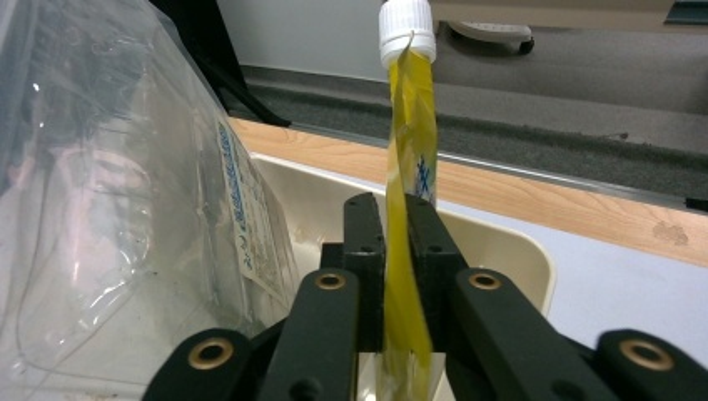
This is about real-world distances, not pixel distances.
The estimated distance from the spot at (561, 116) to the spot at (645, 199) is 1.3ft.
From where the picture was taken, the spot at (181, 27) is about 4.2ft away.
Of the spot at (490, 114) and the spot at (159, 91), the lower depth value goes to the spot at (159, 91).
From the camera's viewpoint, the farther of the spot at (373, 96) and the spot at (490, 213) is the spot at (373, 96).
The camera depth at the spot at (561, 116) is 4.2ft.
